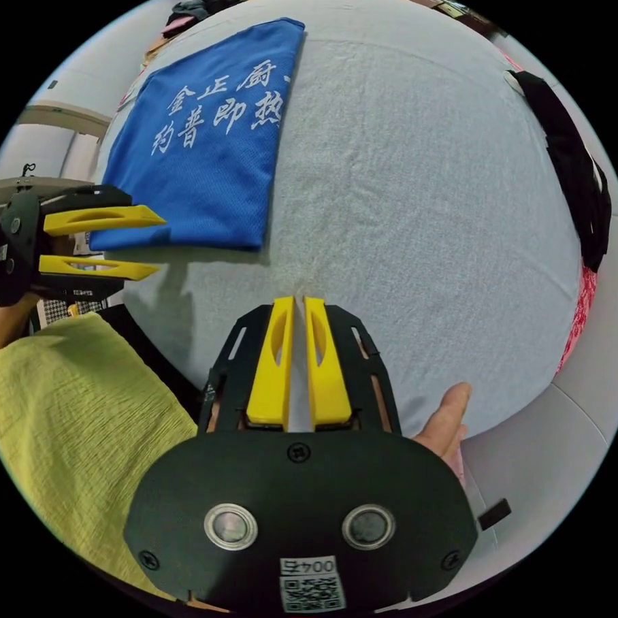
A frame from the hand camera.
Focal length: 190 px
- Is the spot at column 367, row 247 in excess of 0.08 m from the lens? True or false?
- true
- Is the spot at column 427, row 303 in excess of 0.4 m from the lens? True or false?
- false
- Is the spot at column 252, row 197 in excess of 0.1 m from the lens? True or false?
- true
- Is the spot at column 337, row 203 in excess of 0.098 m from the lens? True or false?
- true
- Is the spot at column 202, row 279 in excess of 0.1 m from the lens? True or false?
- true
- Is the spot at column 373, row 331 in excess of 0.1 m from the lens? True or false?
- true
